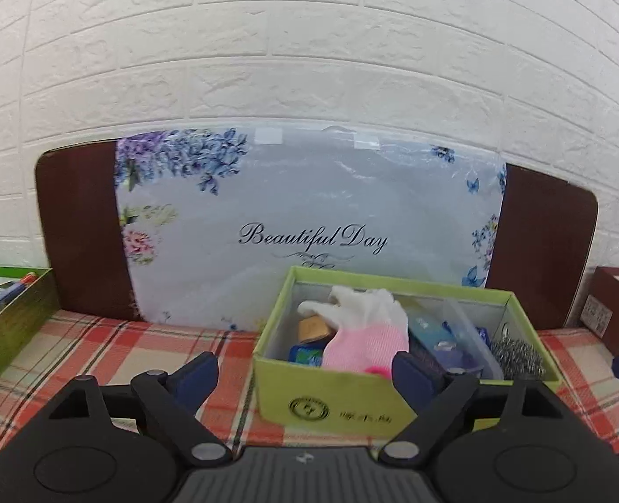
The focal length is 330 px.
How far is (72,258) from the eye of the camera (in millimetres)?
392

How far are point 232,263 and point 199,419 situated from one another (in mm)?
190

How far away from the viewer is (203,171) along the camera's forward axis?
0.352 metres

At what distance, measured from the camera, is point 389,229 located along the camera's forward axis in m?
0.380

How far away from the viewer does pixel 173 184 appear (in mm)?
355

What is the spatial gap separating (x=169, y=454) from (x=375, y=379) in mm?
208

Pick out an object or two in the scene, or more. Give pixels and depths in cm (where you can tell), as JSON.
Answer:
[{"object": "white-and-pink glove", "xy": [363, 330], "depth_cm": 28.0}, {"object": "dark green box", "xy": [1, 330]}, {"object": "light green box", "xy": [335, 407], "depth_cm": 25.7}, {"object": "bench", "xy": [132, 343], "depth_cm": 37.0}]

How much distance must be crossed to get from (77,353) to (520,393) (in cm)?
45.7

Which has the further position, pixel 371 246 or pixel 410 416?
pixel 371 246

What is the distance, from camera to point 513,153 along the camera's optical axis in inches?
14.49

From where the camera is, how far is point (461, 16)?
0.303 meters

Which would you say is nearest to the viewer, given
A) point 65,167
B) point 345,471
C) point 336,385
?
point 345,471

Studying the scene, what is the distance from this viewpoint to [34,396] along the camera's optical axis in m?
0.249

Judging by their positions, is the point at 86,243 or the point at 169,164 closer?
the point at 169,164

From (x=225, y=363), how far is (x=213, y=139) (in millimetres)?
256

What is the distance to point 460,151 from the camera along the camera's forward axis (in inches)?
13.95

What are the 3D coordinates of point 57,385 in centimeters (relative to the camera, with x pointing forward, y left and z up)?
(27.5, 29.6, -15.0)

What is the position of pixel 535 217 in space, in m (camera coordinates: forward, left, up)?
(0.377, -0.315, 0.054)
